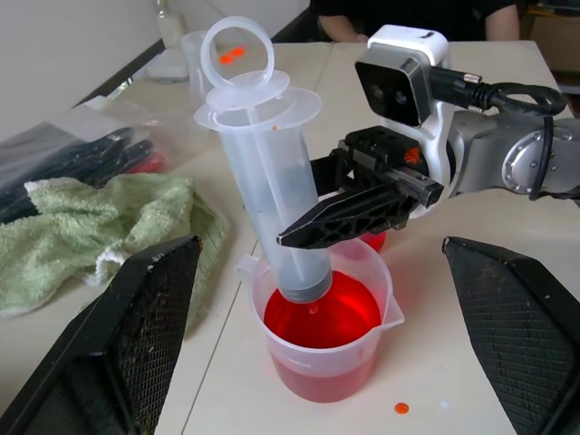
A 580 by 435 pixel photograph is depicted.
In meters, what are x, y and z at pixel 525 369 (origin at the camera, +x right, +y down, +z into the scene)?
(0.046, 0.030, 0.069)

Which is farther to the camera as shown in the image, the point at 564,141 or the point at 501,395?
the point at 564,141

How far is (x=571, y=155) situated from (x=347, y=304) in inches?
7.80

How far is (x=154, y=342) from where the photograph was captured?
0.234 feet

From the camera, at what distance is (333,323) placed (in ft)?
0.983

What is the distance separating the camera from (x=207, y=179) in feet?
1.592

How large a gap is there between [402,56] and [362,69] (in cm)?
2.6

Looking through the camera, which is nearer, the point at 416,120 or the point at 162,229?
the point at 416,120

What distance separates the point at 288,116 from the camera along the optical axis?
155 millimetres

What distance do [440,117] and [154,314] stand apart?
0.188 m

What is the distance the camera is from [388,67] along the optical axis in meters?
0.182

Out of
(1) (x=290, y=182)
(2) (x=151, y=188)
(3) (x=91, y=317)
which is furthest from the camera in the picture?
(2) (x=151, y=188)

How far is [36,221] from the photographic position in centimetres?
37.0

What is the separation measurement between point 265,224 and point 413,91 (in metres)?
0.102

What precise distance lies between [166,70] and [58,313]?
533 millimetres

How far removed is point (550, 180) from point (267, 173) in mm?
226

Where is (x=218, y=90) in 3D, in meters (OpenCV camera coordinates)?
(-0.031, -0.057, 0.158)

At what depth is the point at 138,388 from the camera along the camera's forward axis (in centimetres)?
6.5

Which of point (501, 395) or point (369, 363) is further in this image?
point (369, 363)

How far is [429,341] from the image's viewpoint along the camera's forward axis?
0.307m

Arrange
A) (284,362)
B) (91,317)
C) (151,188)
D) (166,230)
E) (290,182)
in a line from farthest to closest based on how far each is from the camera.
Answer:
1. (151,188)
2. (166,230)
3. (284,362)
4. (290,182)
5. (91,317)

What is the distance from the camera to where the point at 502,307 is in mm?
74

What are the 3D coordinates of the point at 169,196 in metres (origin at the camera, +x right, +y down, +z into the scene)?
(-0.142, -0.027, 0.420)
